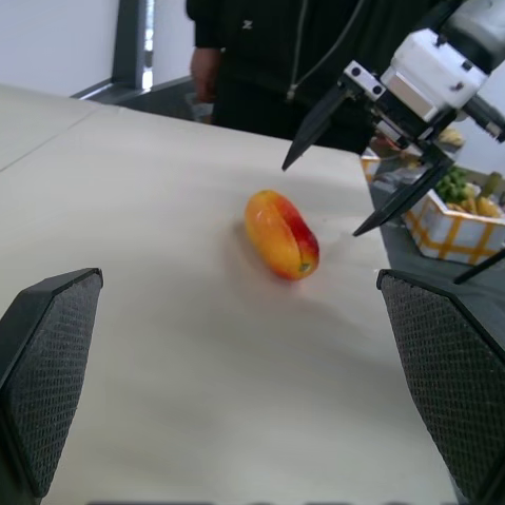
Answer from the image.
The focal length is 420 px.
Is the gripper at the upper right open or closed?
It is open, with its two dark fingers spread apart.

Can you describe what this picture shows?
A red and yellow mango-like fruit lies on a pale table between dark gripper fingers, with another robot gripper reaching in from the upper right, a person in dark clothes standing behind, and a box of produce in the background.

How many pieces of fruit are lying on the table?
There is one piece of fruit on the table.

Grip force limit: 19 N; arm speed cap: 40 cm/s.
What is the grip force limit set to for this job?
The grip force limit is 19 N.

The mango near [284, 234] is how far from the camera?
30.7 cm

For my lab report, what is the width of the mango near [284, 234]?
4.3 cm

